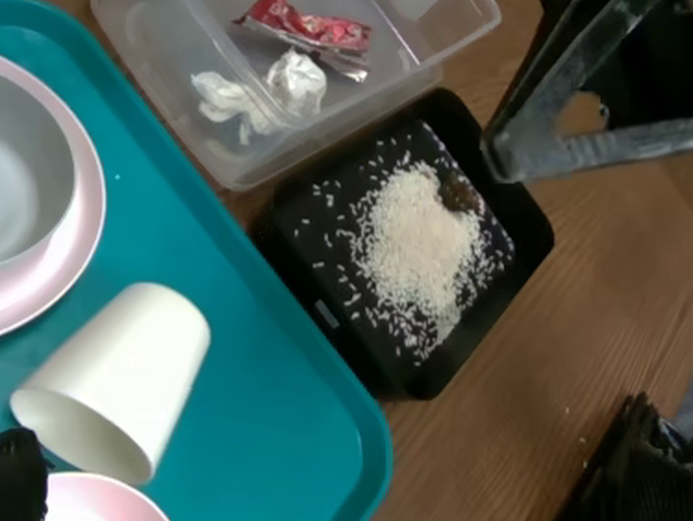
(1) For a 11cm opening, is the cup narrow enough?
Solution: yes
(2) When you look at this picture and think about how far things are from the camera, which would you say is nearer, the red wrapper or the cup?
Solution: the cup
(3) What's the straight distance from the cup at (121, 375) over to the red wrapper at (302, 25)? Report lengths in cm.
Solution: 34.2cm
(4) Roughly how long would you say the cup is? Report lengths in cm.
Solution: 9.7cm
